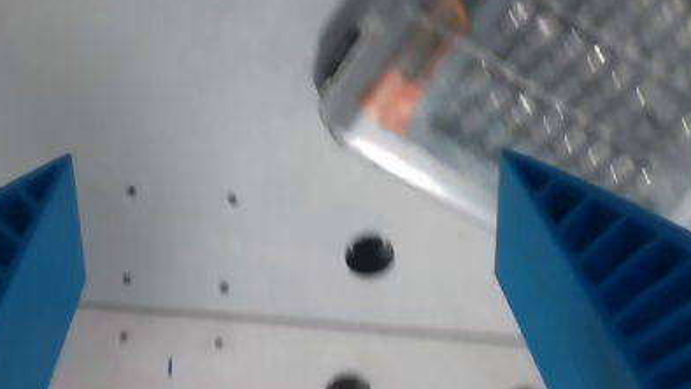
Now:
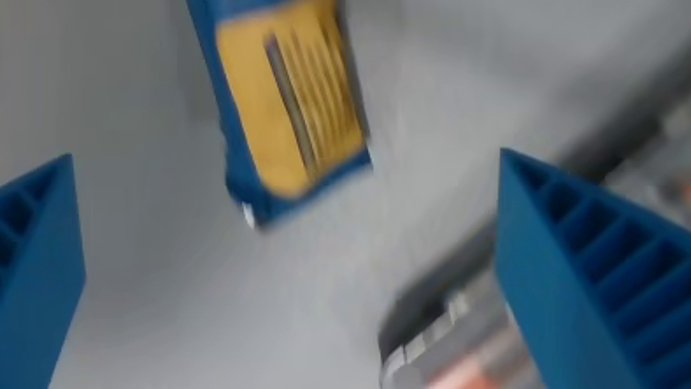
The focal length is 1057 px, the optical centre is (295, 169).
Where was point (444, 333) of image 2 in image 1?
[363, 52]
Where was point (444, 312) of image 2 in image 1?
[359, 34]
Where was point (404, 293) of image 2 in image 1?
[325, 30]
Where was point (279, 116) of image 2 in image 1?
out of view
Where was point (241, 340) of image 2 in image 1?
[193, 110]
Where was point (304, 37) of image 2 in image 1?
out of view
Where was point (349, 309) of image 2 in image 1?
[281, 57]
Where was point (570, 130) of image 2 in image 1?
out of view
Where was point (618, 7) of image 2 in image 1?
out of view
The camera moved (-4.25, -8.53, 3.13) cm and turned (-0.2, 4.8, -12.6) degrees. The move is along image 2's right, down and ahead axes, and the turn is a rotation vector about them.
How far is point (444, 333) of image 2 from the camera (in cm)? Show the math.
Same point in image 1: (363, 52)
Lens distortion: small
Corrected for the turn = (363, 52) rotated by (0.2, -4.8, 12.6) degrees = (299, 57)
Parallax in y = 57 - 333 = -276 px
Pixels from centre = 57 - 169 = -112 px
Depth = (focal length · move down - pixels from centre · move ahead) / parallax = (1057 · (-8.53) - (-112) · 3.13) / (-276) = (-9016.21 - (-350.56)) / (-276) = -8665.65 / (-276) = 31.4 cm
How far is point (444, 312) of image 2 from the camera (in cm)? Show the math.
Same point in image 1: (359, 34)
Lens distortion: small
Corrected for the turn = (359, 34) rotated by (0.2, -4.8, 12.6) degrees = (299, 38)
Parallax in y = 38 - 312 = -274 px
Pixels from centre = 38 - 169 = -131 px
Depth = (focal length · move down - pixels from centre · move ahead) / parallax = (1057 · (-8.53) - (-131) · 3.13) / (-274) = (-9016.21 - (-410.03)) / (-274) = -8606.18 / (-274) = 31.4 cm
